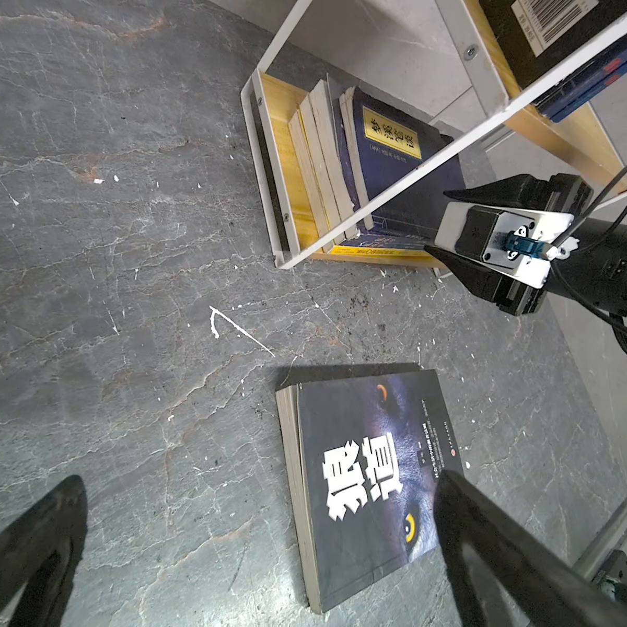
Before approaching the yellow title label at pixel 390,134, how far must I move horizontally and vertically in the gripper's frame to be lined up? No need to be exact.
5 inches to the right; 3 inches up
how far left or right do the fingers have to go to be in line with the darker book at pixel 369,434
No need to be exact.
4 inches to the right
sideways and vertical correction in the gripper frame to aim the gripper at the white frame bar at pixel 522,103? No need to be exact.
5 inches to the right; 4 inches up
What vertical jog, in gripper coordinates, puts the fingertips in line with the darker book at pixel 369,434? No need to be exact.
6 inches down
